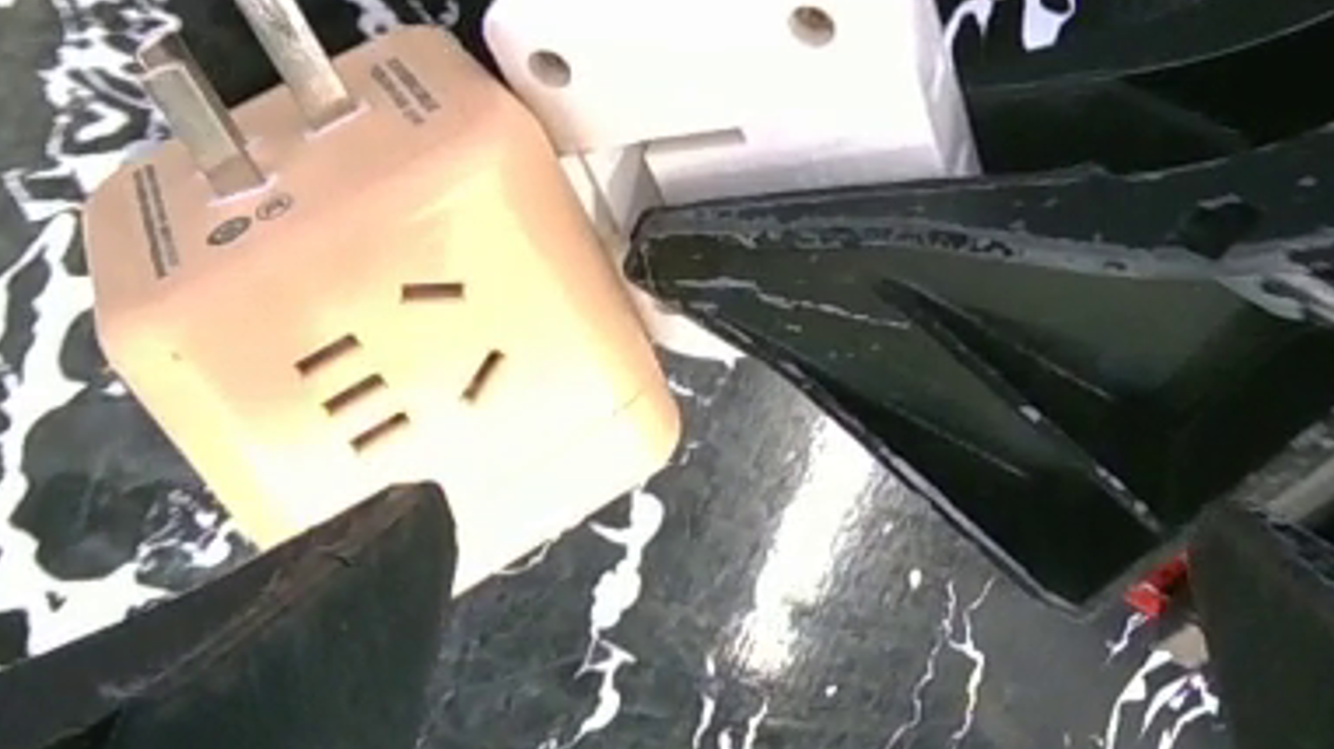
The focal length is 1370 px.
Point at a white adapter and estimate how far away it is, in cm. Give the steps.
Position in the image: (716, 43)
Edges: (524, 100), (935, 9)
Size in the image = sqrt((935 - 524)**2 + (100 - 9)**2) = 421 px
Physical size ~ 5.3 cm
Distance from the camera = focal length * physical size / size in the image = 1370 * 5.3 / 421 = 17.2 cm
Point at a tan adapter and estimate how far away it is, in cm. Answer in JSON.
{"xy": [358, 288], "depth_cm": 16.2}
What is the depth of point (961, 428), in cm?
18.7
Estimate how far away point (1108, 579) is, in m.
0.181
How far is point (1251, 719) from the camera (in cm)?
13.0
